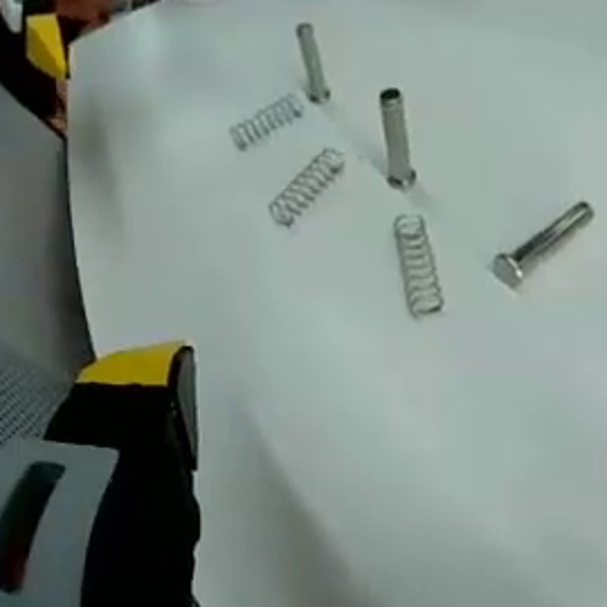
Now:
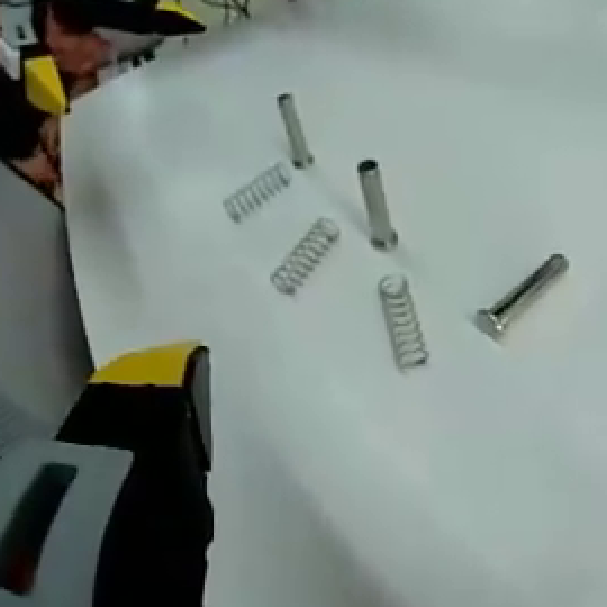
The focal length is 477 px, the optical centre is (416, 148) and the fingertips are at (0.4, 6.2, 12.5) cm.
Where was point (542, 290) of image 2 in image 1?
[565, 239]
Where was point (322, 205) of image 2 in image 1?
[335, 139]
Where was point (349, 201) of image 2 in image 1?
[367, 136]
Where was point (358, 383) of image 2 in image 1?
[364, 329]
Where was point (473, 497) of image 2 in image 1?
[482, 463]
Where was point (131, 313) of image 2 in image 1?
[116, 256]
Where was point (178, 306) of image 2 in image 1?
[169, 249]
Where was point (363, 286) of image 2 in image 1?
[375, 224]
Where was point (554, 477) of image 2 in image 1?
[570, 444]
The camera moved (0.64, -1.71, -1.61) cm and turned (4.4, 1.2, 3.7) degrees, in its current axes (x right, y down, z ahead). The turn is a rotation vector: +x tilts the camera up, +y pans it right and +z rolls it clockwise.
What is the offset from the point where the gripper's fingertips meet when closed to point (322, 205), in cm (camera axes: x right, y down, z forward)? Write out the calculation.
In image 1: (335, 139)
Lens distortion: small
Corrected for the turn = (335, 139) rotated by (-4.4, -1.2, -3.7) degrees = (325, 181)
Parallax in y = 181 - 205 = -24 px
Pixels from centre = 181 - 148 = 33 px
Depth = (focal length * move down - pixels from centre * move ahead) / parallax = (477 * (-1.71) - 33 * (-1.61)) / (-24) = (-815.67 - (-53.13)) / (-24) = -762.54 / (-24) = 31.8 cm
Right of the camera ≈ -6.4 cm
Down from the camera ≈ 3.9 cm
Offset = (right, down, depth) - fingertips = (-6.4, 3.9, 31.8) - (0.4, 6.2, 12.5) = (-6.8, -2.3, 19.3) cm
Is that point where the fingertips would close? no
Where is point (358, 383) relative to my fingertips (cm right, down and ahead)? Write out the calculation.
In image 1: (364, 329)
Lens distortion: too large to triangulate
Depth by eye ≈ 20.8 cm
Right of the camera ≈ -2.8 cm
Down from the camera ≈ 11.3 cm
Offset = (right, down, depth) - fingertips = (-2.8, 11.3, 20.8) - (0.4, 6.2, 12.5) = (-3.2, 5.1, 8.3) cm
Is that point where the fingertips would close? no
